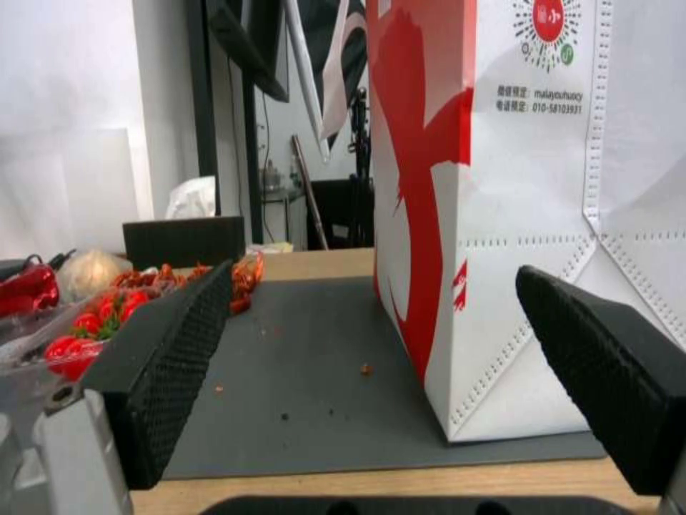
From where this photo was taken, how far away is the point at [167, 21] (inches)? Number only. 34.3
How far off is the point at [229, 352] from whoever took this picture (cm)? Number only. 36.9
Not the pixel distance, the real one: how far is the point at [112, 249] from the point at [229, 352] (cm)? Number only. 61.2
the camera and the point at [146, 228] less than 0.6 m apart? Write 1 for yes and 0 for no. 0
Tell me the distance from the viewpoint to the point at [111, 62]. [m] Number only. 0.770
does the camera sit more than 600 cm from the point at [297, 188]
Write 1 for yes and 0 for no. 0
